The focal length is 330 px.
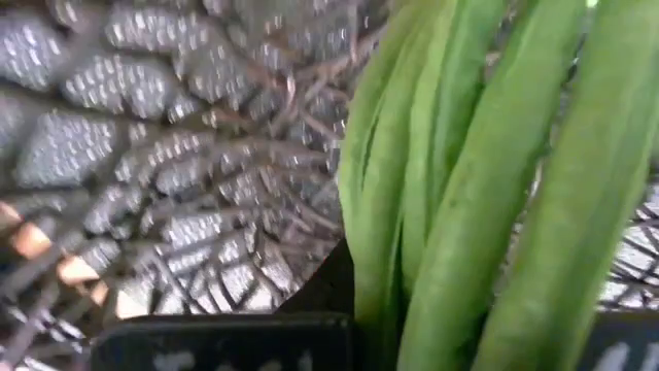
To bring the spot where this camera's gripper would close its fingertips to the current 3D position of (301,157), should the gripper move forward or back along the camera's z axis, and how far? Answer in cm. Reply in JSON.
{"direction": "forward", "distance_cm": 5.5}

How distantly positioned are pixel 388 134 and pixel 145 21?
0.117m

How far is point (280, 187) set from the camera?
6.86 inches

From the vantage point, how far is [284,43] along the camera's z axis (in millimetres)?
135

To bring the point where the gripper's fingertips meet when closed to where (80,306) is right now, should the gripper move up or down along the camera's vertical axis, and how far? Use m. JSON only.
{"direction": "down", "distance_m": 0.056}

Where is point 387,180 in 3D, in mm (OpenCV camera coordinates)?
(11, -1, 70)

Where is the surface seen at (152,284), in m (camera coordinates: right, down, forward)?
(-0.128, 0.070, 0.231)

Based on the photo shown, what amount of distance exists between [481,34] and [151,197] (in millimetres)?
179

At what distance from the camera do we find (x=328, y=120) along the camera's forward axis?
153mm

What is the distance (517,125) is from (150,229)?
0.684ft

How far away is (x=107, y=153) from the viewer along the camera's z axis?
0.163 meters

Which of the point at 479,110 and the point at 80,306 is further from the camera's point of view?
the point at 80,306

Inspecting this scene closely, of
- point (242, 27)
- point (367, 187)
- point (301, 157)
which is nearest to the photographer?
point (367, 187)

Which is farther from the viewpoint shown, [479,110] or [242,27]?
[242,27]

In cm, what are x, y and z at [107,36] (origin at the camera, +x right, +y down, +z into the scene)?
(-9.2, -6.0, 13.2)

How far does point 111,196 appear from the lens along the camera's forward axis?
0.586 feet

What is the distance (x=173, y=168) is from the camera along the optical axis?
0.554ft

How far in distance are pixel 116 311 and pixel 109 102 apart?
164 mm

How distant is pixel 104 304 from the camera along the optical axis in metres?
0.224

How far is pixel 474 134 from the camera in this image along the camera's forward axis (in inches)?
2.42

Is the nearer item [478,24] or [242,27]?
[478,24]

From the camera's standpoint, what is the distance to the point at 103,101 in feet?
0.486

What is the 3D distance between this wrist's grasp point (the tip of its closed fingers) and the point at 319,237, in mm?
88

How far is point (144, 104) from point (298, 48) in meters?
0.075

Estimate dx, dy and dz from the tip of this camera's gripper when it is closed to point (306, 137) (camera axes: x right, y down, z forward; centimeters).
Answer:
(-2.5, -4.1, 4.9)

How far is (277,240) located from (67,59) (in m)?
0.134

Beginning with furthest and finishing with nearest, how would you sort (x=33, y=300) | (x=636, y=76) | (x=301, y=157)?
1. (x=33, y=300)
2. (x=301, y=157)
3. (x=636, y=76)
